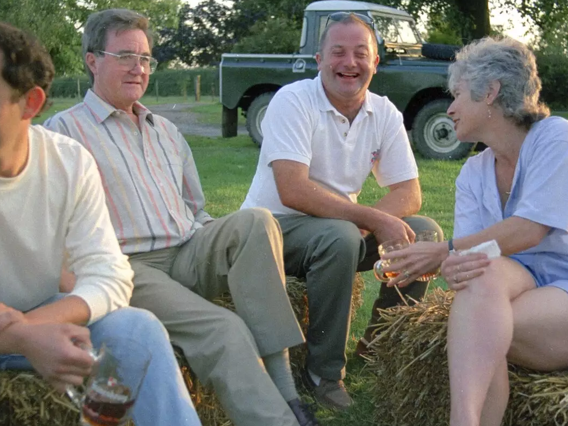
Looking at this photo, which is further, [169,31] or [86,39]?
[169,31]

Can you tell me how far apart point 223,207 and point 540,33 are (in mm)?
16573

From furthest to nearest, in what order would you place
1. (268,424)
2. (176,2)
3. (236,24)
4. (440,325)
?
1. (236,24)
2. (176,2)
3. (440,325)
4. (268,424)

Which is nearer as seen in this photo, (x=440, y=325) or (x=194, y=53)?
(x=440, y=325)

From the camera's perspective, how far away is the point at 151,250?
2844 mm

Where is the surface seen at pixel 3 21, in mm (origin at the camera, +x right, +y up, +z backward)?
(-770, 524, -2150)

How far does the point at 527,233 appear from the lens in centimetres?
252

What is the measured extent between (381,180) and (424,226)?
358 millimetres

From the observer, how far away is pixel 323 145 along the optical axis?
3.42 meters

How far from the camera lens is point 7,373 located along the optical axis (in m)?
2.10

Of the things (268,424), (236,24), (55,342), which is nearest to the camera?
(55,342)

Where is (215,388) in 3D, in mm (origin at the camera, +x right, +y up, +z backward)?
(-209, -540, -2386)

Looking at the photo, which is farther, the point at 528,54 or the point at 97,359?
the point at 528,54

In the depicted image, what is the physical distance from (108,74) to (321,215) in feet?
3.31

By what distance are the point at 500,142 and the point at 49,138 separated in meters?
1.49

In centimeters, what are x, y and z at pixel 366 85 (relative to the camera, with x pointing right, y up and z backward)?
(36, 56, -344)

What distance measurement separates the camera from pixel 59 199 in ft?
7.13

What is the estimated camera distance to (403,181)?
358cm

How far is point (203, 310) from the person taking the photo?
2489 mm

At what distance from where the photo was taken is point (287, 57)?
11.5 metres

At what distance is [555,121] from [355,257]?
87cm

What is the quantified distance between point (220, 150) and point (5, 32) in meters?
9.91

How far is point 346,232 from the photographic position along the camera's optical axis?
119 inches
